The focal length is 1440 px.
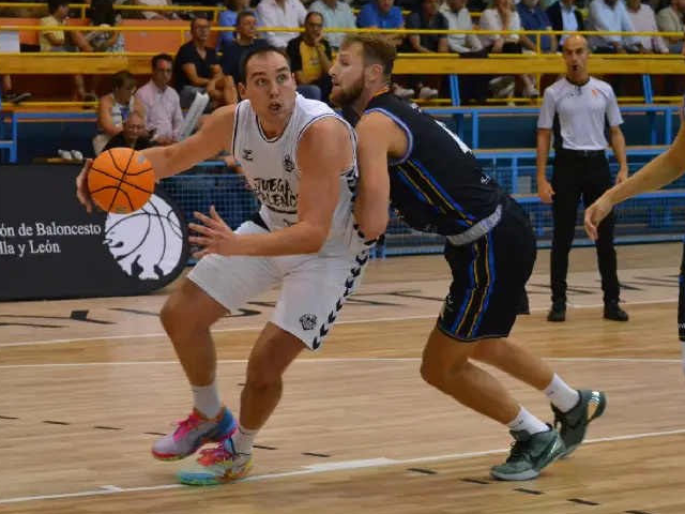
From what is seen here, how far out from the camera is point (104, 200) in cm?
585

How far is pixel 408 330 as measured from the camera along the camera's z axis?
11.1 meters

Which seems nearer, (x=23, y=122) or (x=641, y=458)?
(x=641, y=458)

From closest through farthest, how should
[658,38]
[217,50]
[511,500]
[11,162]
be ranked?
[511,500] < [11,162] < [217,50] < [658,38]

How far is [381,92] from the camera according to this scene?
19.7 ft

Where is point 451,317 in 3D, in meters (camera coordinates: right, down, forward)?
(0.46, 0.25, 6.06)

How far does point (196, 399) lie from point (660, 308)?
6964 millimetres

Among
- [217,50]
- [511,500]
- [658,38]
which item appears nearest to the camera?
[511,500]

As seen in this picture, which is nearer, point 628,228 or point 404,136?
point 404,136

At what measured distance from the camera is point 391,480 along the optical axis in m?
6.14

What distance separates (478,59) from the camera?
1806 cm

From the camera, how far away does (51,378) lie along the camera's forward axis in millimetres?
9087

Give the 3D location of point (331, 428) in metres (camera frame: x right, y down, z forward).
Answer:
(-0.06, 0.88, 7.35)

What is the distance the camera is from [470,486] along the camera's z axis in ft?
19.7

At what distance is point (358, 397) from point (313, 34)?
8.30 m

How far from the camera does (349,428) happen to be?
734 centimetres

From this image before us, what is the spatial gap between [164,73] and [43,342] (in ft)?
16.7

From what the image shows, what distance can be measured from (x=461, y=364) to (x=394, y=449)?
0.86m

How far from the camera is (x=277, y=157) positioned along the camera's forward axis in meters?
5.90

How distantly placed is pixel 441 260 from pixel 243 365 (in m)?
6.74

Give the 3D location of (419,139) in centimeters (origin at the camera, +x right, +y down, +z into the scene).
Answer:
(32, -49, 596)

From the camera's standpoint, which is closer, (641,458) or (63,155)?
(641,458)

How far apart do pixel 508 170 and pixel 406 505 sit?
11.4 meters
